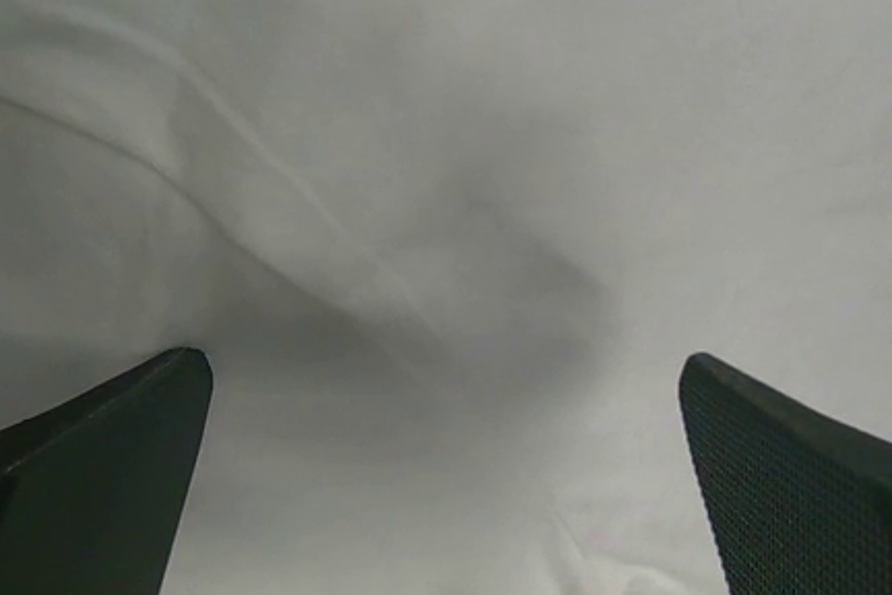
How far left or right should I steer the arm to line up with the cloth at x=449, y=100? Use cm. Estimate: 0.2cm to the right.
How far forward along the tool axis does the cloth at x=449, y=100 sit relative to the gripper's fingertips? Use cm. Roughly 3.6cm ahead of the tips.
